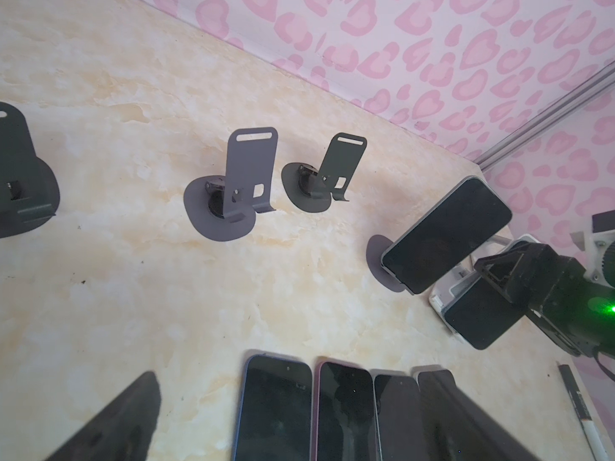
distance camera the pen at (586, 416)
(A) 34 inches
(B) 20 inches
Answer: B
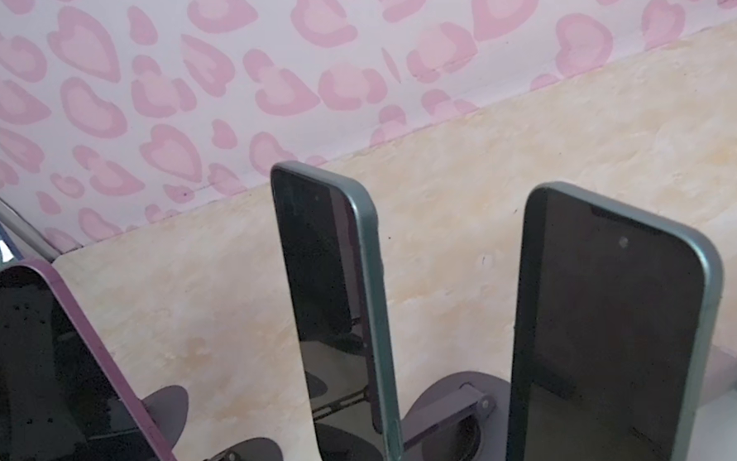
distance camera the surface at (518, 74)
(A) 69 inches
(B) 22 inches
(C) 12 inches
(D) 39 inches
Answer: B
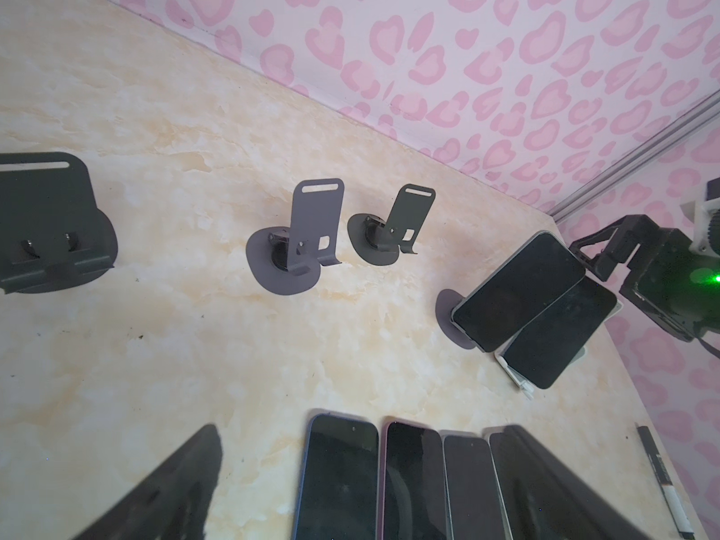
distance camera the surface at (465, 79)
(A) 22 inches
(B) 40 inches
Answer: A
